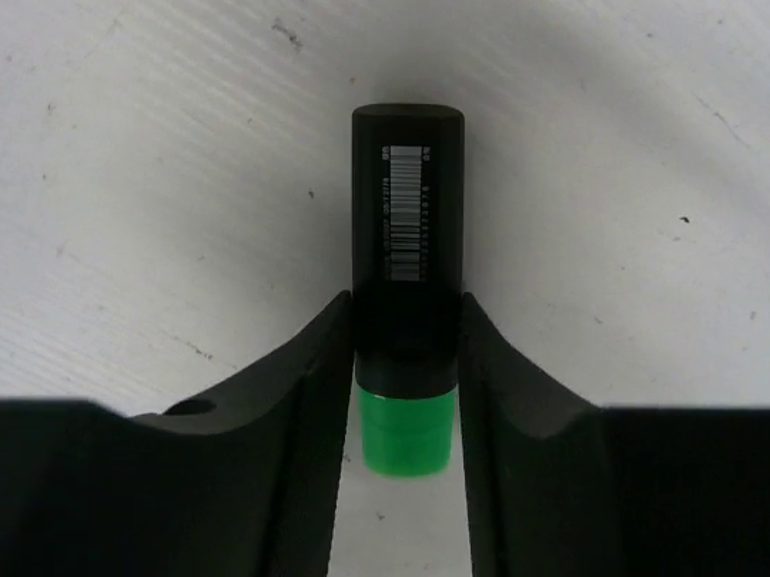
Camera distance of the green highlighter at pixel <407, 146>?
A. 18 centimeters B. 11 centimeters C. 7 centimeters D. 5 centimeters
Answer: B. 11 centimeters
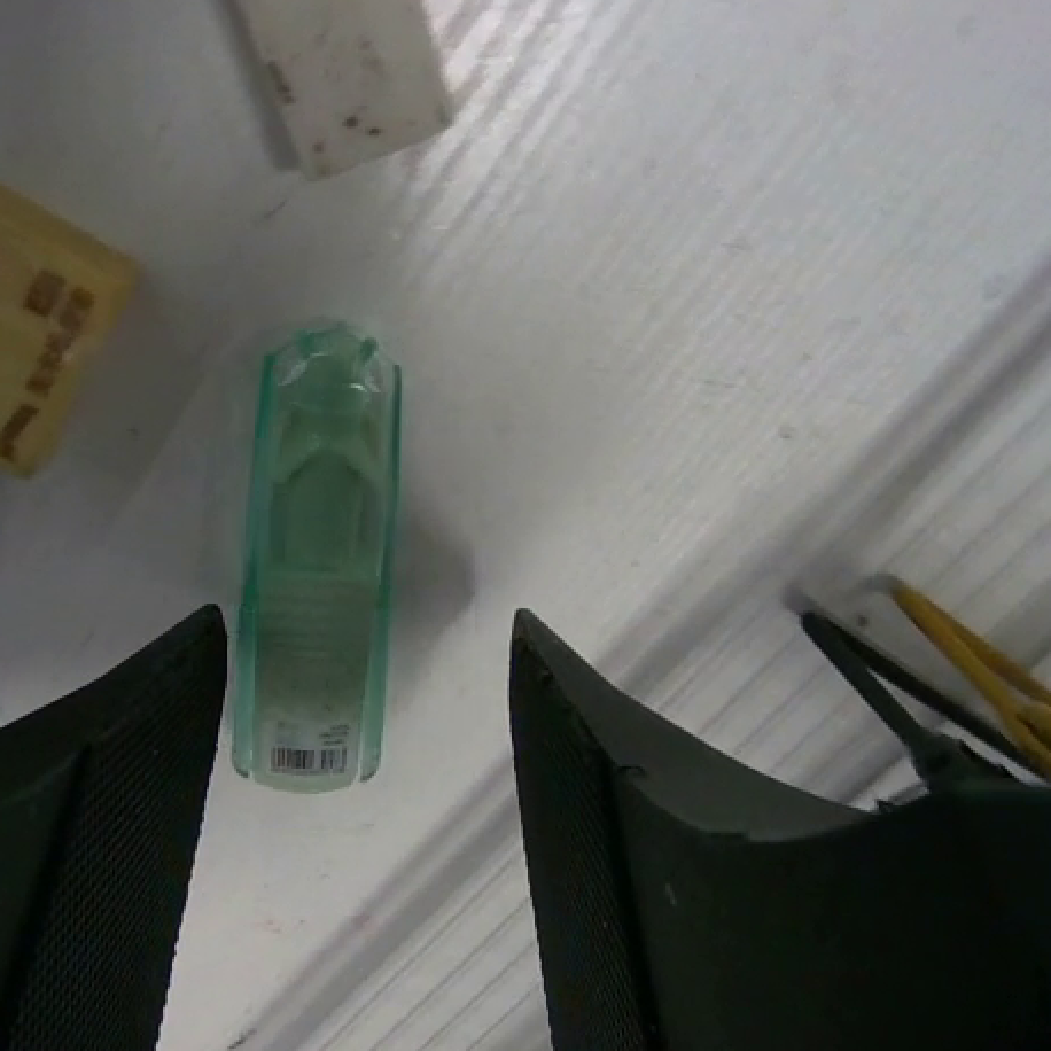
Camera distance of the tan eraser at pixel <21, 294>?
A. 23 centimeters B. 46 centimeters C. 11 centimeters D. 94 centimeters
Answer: C. 11 centimeters
